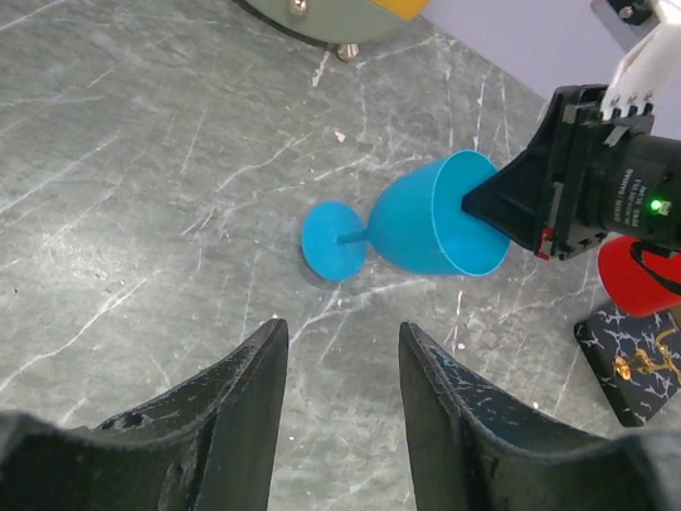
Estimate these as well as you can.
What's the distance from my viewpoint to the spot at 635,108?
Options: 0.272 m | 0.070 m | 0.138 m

0.272 m

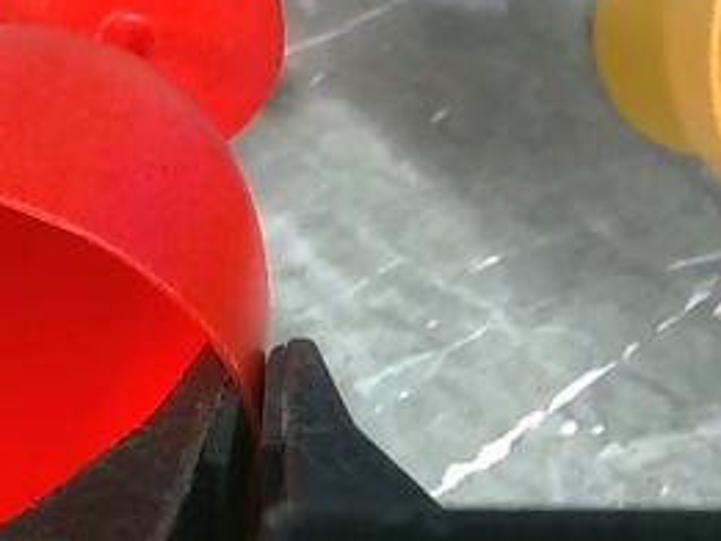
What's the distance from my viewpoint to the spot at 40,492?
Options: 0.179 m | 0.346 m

0.179 m

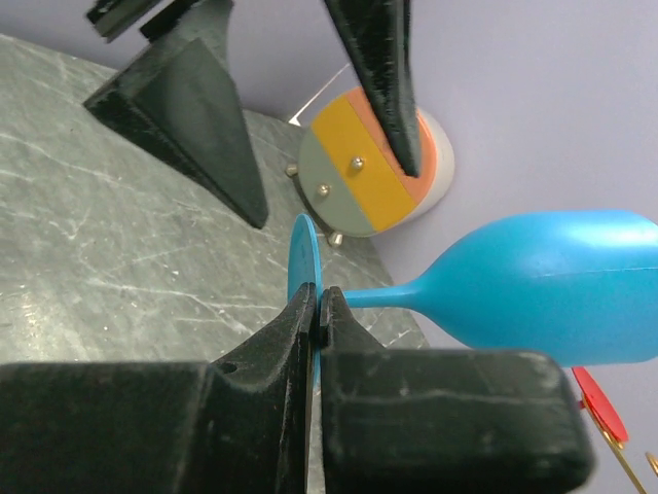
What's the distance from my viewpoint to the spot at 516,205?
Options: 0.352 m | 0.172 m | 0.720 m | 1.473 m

0.720 m

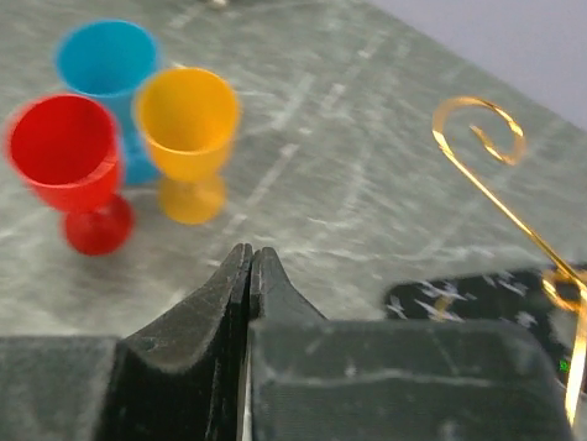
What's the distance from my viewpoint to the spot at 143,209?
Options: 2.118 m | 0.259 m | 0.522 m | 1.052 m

0.522 m

